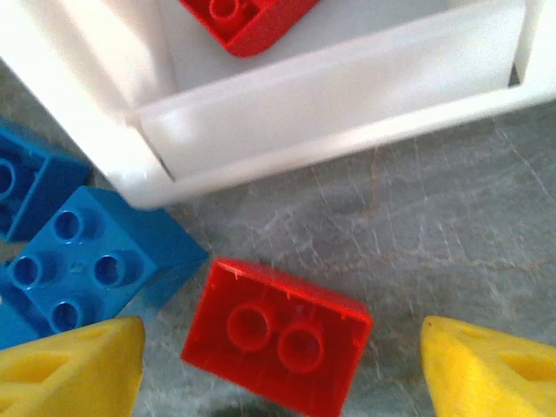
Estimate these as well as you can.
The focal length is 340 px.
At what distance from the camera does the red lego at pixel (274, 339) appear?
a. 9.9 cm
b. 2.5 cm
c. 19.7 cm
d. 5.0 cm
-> a
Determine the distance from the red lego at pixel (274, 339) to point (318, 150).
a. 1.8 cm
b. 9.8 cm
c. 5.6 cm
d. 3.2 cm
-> c
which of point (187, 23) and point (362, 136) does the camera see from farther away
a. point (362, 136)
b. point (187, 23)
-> b
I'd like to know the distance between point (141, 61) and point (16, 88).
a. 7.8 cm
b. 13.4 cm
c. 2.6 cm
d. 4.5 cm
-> a
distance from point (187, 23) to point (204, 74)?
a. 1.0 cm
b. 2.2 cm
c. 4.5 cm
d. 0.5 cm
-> b
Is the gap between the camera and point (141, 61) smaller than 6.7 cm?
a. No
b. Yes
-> a
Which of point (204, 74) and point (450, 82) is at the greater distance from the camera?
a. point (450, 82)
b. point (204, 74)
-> b
